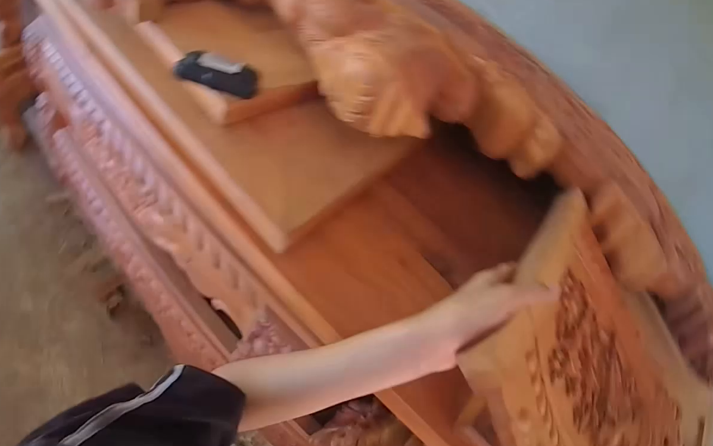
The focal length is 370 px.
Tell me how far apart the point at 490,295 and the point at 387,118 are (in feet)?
0.71

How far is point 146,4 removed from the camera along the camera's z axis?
0.40 metres

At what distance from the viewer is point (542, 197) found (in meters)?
0.65

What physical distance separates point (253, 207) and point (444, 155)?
1.139ft

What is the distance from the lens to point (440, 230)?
51.6 centimetres

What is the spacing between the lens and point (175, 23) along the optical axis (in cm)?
48.8

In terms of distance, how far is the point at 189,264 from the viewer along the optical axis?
51.5 centimetres

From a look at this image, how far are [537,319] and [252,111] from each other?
400 millimetres

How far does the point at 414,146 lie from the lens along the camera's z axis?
58.1 cm

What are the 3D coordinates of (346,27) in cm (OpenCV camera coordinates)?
(-0.4, -26.4, 44.7)

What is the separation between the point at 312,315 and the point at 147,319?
1.42 m

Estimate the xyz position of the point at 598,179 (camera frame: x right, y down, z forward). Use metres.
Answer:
(0.415, -0.069, 0.515)

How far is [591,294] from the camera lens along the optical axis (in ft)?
1.45

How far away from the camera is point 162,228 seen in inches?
20.49

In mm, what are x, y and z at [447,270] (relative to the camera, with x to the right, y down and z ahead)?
(129, 66, 501)

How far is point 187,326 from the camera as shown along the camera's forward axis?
77.8 cm

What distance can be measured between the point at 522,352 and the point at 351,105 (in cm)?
31.5
